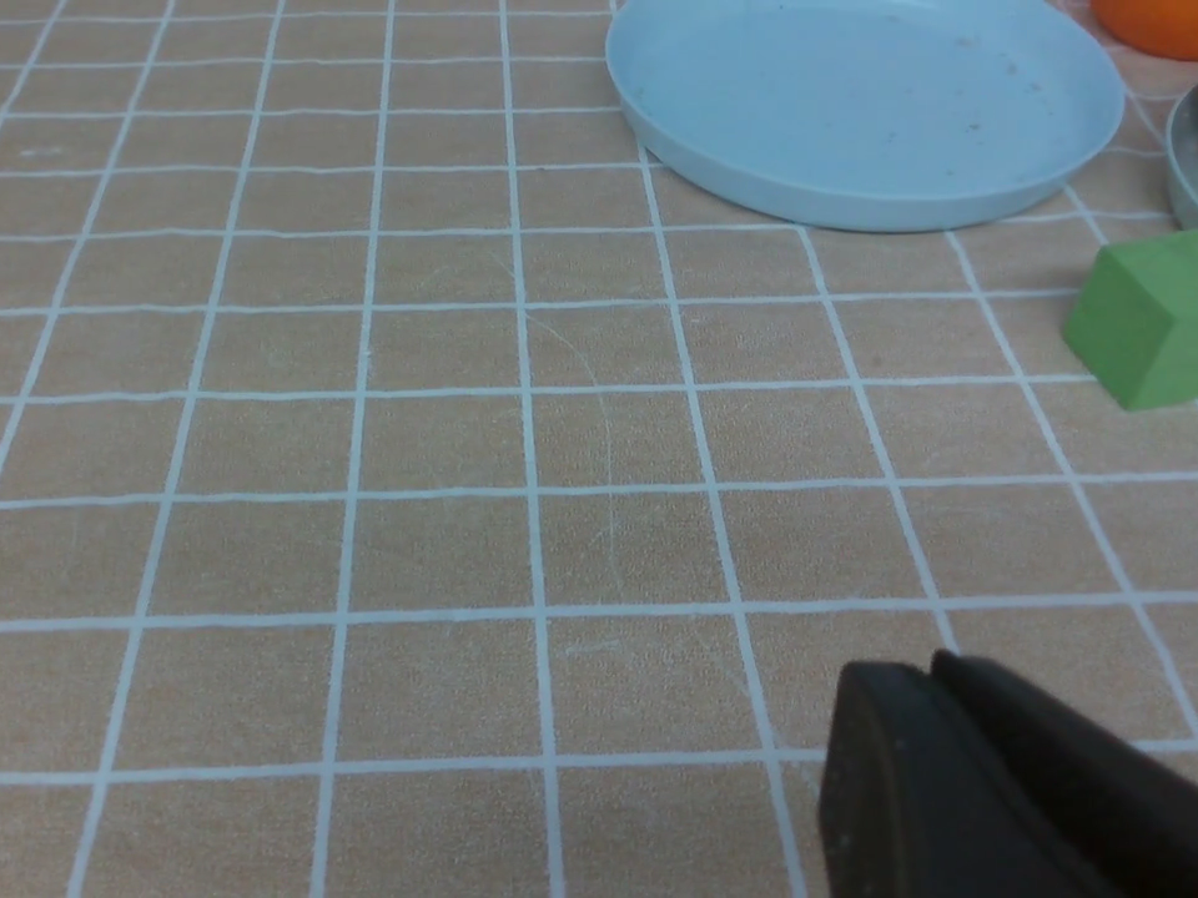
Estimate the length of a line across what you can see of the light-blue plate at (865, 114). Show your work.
True size ≈ 17.3 cm
Edge pixels: (625, 115), (1122, 115)
Size in the image = 1122 - 625 = 497 px
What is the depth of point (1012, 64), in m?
0.445
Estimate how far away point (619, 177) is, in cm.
41.2
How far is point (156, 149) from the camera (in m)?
0.429
